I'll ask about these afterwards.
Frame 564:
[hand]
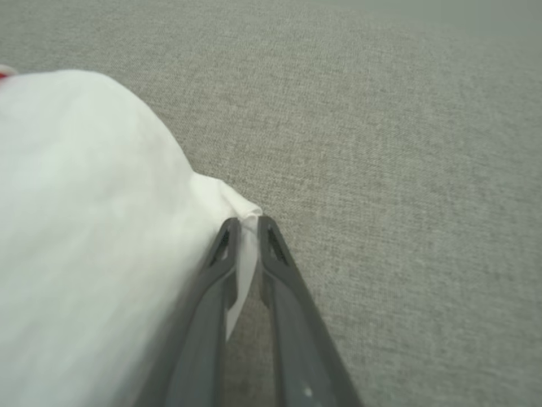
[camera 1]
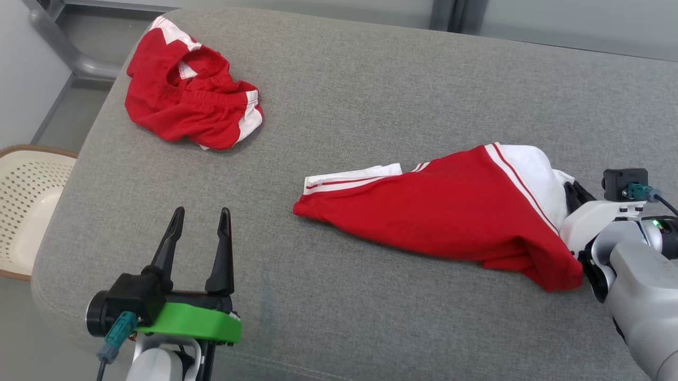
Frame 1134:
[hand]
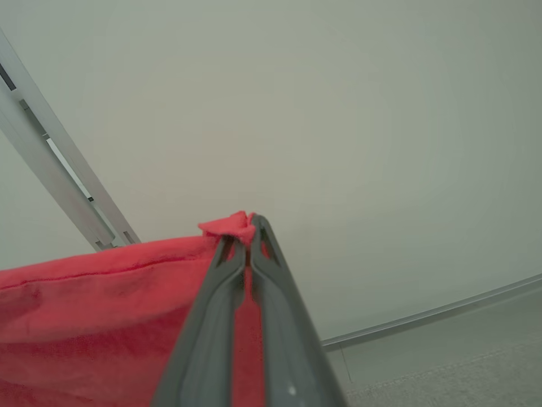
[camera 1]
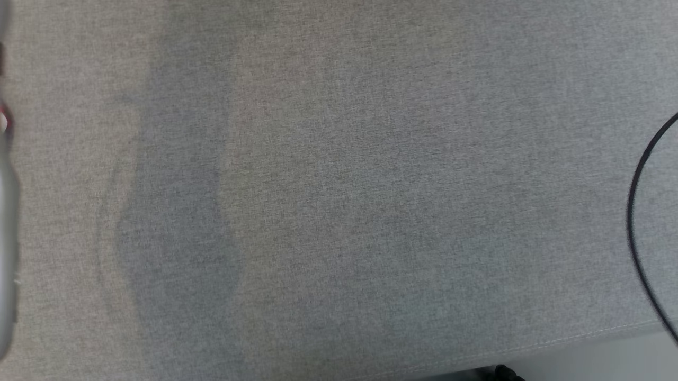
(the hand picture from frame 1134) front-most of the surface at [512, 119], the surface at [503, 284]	The surface at [512, 119].
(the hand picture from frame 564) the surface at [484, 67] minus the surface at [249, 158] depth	57 millimeters.
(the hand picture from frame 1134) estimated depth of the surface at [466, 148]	468 millimeters.
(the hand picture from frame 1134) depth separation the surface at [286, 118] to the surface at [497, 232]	142 millimeters.
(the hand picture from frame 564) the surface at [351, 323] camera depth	89 millimeters.
